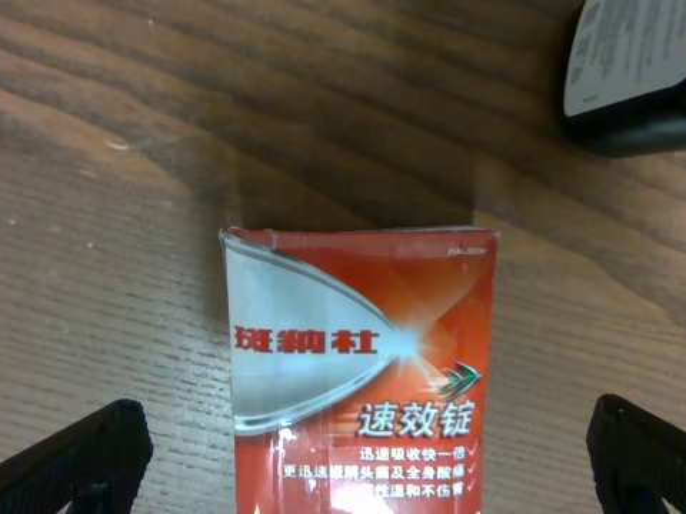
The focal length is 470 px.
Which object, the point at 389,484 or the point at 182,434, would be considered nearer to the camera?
the point at 389,484

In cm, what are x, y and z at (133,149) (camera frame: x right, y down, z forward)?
(-6.3, -3.3, 14.2)

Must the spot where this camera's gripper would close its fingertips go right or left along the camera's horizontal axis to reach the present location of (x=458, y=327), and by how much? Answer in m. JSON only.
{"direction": "right", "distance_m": 0.026}

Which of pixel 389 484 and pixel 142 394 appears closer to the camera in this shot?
pixel 389 484

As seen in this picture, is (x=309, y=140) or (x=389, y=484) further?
(x=309, y=140)

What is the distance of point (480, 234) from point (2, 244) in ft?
0.470

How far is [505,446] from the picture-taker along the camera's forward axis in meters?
0.158

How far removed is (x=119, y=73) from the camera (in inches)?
5.46

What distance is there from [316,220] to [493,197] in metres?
0.056

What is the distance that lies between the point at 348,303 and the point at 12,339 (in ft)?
0.374

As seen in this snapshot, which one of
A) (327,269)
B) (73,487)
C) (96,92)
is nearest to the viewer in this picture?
(73,487)

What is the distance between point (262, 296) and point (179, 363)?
5.6 centimetres

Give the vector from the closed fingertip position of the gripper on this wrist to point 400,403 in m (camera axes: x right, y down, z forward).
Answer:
(0.012, 0.002, 0.019)

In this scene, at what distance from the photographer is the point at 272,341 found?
115 mm

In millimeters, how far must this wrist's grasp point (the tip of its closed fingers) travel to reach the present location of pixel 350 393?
20

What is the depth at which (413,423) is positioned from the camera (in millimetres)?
115

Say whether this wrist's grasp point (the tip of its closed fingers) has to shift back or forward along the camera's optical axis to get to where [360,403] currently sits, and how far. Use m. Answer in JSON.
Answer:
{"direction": "forward", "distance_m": 0.020}

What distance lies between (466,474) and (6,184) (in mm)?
157

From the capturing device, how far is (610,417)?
0.263ft

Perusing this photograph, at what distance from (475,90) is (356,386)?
0.310 ft

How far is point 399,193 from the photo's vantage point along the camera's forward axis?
14.5cm

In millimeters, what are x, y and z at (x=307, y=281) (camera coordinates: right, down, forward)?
(-8, 6, 113)

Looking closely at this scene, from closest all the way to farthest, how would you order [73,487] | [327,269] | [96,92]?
[73,487]
[327,269]
[96,92]

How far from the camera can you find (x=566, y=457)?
159 millimetres

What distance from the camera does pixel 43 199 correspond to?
0.472ft

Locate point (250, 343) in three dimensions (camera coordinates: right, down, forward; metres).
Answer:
(-0.023, 0.021, 0.116)

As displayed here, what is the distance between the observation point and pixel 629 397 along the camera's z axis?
0.156 metres
